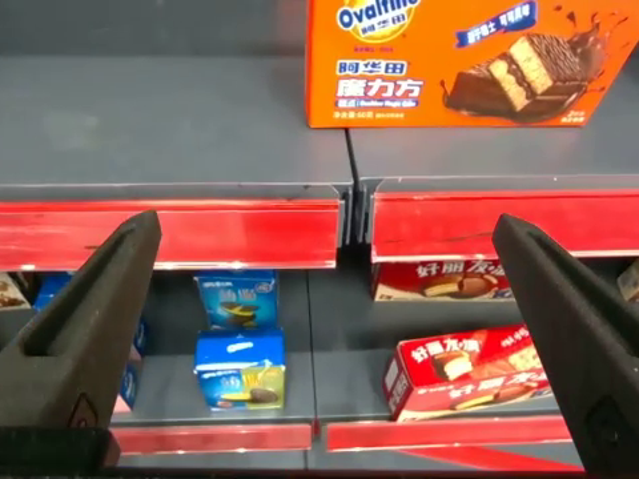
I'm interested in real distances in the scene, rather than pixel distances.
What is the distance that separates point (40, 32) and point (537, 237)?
1.229ft

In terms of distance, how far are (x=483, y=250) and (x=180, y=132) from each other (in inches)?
7.55

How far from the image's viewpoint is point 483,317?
0.649m

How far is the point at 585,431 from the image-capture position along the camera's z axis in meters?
0.087

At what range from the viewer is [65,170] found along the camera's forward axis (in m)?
0.230

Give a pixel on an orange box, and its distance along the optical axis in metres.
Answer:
(481,60), 0.238 metres

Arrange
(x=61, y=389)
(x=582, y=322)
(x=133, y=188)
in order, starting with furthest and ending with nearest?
1. (x=133, y=188)
2. (x=582, y=322)
3. (x=61, y=389)

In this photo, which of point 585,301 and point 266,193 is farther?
point 266,193

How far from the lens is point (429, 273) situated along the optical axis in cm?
61.8

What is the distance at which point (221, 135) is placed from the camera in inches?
10.14

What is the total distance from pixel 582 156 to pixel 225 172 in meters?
0.206

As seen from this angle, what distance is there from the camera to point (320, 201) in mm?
233

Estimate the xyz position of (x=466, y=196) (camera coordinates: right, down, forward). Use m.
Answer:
(0.079, -0.023, 0.236)

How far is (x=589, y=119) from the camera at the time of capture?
0.281m

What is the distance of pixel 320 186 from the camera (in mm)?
234

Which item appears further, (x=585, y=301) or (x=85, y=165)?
(x=85, y=165)

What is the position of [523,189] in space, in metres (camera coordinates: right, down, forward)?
(0.114, -0.028, 0.245)

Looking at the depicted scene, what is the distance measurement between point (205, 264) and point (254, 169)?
6.1cm
